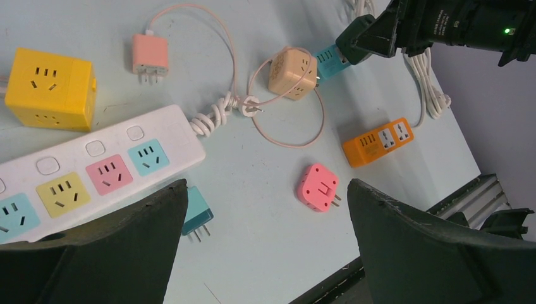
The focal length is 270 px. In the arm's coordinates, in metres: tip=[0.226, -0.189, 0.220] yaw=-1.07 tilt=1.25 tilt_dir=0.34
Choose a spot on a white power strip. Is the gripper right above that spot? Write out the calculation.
White power strip: at (84, 177)
Spot straight below the gripper: (195, 218)
Offset right in the image ≈ -0.114 m
Offset up in the image ≈ 0.034 m
Image right, in the arm's axes = (cos(yaw), sin(yaw)) = (cos(-1.07), sin(-1.07)) = (0.480, -0.877)
Image up, in the arm's axes = (-sin(yaw), cos(yaw)) = (0.877, 0.480)
Move = offset right × image right + offset up × image up = -0.114 × (0.480, -0.877) + 0.034 × (0.877, 0.480) = (-0.025, 0.116) m
Goal = tip + move = (0.226, -0.189) + (-0.025, 0.116) = (0.201, -0.073) m
Length of the move = √((-0.025)² + 0.116²) = 0.119 m
Lined up (within 0.02 m)? 0.119 ≥ 0.02, so no
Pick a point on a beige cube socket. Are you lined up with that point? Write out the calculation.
Beige cube socket: at (289, 64)
Spot straight below the gripper: (195, 218)
Offset right in the image ≈ 0.108 m
Offset up in the image ≈ 0.219 m
Image right, in the arm's axes = (cos(yaw), sin(yaw)) = (cos(-1.07), sin(-1.07)) = (0.480, -0.877)
Image up, in the arm's axes = (-sin(yaw), cos(yaw)) = (0.877, 0.480)
Move = offset right × image right + offset up × image up = 0.108 × (0.480, -0.877) + 0.219 × (0.877, 0.480) = (0.244, 0.010) m
Goal = tip + move = (0.226, -0.189) + (0.244, 0.010) = (0.470, -0.179) m
Length of the move = √(0.244² + 0.010²) = 0.244 m
Lined up (within 0.02 m)? 0.244 ≥ 0.02, so no
